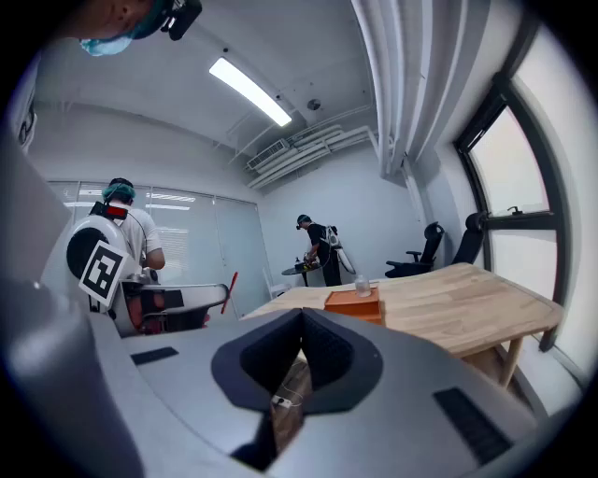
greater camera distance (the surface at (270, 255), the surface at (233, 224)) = The surface at (270, 255).
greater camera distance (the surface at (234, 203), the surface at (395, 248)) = The surface at (234, 203).
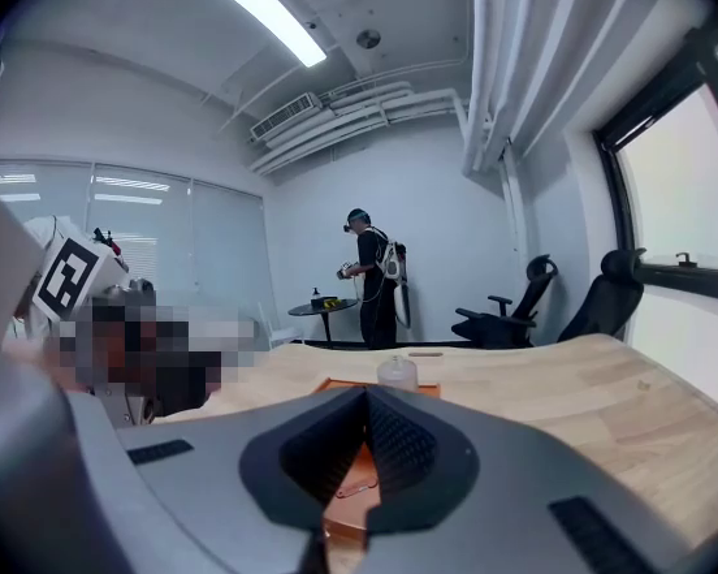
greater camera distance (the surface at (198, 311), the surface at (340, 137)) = The surface at (340, 137).
